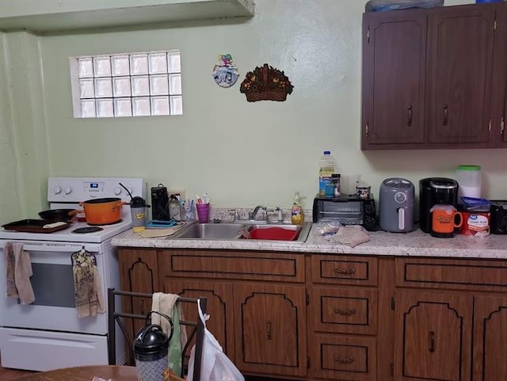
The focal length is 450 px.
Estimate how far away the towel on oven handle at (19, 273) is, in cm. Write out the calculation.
Edges: (16, 242), (20, 304)
Physical span ≈ 35.6 cm
Span in pixels = √((20 - 16)² + (304 - 242)²) = 62 px
Depth = focal length × physical span / span in pixels = 450 × 35.6 / 62 = 258.4 cm
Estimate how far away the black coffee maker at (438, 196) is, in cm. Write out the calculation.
Edges: (429, 177), (429, 233)
Physical span ≈ 30.0 cm
Span in pixels = 233 - 177 = 56 px
Depth = focal length × physical span / span in pixels = 450 × 30.0 / 56 = 241.1 cm
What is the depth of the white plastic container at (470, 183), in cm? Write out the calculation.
Edges: (469, 164), (469, 197)
Physical span ≈ 18.4 cm
Span in pixels = 197 - 164 = 33 px
Depth = focal length × physical span / span in pixels = 450 × 18.4 / 33 = 250.9 cm
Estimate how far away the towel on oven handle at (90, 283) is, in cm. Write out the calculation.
Edges: (82, 248), (92, 316)
Physical span ≈ 38.3 cm
Span in pixels = √((92 - 82)² + (316 - 248)²) = 69 px
Depth = focal length × physical span / span in pixels = 450 × 38.3 / 69 = 249.8 cm
